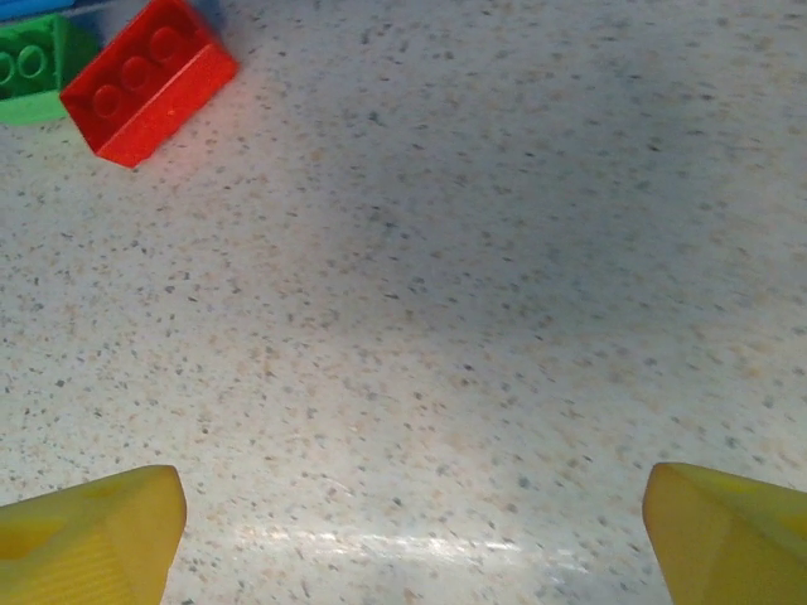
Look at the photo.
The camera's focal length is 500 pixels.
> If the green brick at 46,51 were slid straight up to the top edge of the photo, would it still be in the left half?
Yes.
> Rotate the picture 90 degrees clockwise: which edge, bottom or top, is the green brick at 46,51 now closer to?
Top.
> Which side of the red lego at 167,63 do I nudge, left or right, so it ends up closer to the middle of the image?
Left.
